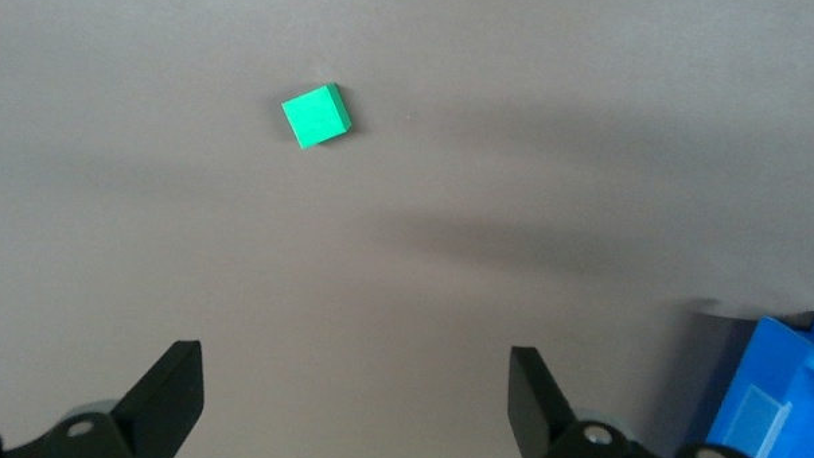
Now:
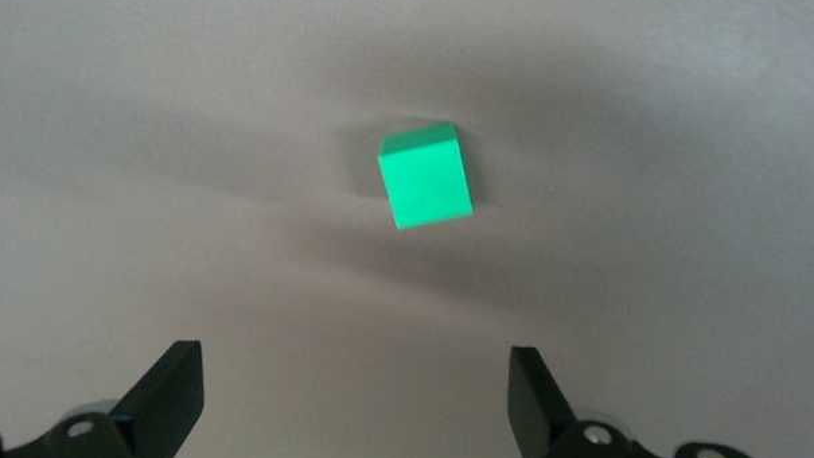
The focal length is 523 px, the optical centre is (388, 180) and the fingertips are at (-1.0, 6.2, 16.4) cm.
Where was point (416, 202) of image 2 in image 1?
[309, 129]
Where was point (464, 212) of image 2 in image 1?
[341, 131]
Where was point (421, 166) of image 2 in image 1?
[308, 106]
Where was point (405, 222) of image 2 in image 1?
[306, 143]
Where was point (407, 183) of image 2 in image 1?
[302, 118]
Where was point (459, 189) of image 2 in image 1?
[334, 116]
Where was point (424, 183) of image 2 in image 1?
[312, 116]
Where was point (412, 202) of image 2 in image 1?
[307, 129]
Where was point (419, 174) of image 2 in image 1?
[308, 111]
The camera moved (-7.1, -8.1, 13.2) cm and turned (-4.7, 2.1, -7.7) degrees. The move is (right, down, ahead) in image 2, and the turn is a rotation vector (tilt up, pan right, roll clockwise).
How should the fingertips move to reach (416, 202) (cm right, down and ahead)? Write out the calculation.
Same point in image 1: (309, 129)
Lens distortion: small
Corrected for the turn = (309, 129) rotated by (4.7, -2.1, 7.7) degrees = (299, 73)
Parallax in y = 73 - 202 = -129 px
Pixels from centre = 73 - 180 = -107 px
Depth = (focal length × move down - pixels from centre × move ahead) / parallax = (523 × (-8.1) - (-107) × 13.2) / (-129) = (-4236.3 - (-1412.4)) / (-129) = -2823.9 / (-129) = 21.9 cm
Right of the camera = (x - centre x) × depth / focal length = (416 - 388) × 21.9 / 523 = 1.2 cm
Down from the camera = (y - centre y) × depth / focal length = (202 - 180) × 21.9 / 523 = 0.9 cm
Offset = (right, down, depth) - fingertips = (1.2, 0.9, 21.9) - (-1.0, 6.2, 16.4) = (2.2, -5.3, 5.5) cm
Would the fingertips close on that exact spot? no
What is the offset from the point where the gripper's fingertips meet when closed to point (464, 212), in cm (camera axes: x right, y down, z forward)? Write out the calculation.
Same point in image 1: (341, 131)
Lens distortion: small
Corrected for the turn = (341, 131) rotated by (4.7, -2.1, 7.7) degrees = (331, 80)
Parallax in x = 331 - 464 = -133 px
Pixels from centre = 331 - 388 = -57 px
Depth = (focal length × move right - pixels from centre × move ahead) / parallax = (523 × (-7.1) - (-57) × 13.2) / (-133) = (-3713.3 - (-752.4)) / (-133) = -2960.9 / (-133) = 22.3 cm
Right of the camera = (x - centre x) × depth / focal length = (464 - 388) × 22.3 / 523 = 3.2 cm
Down from the camera = (y - centre y) × depth / focal length = (212 - 180) × 22.3 / 523 = 1.4 cm
Offset = (right, down, depth) - fingertips = (3.2, 1.4, 22.3) - (-1.0, 6.2, 16.4) = (4.2, -4.8, 5.9) cm
Would the fingertips close on that exact spot? no
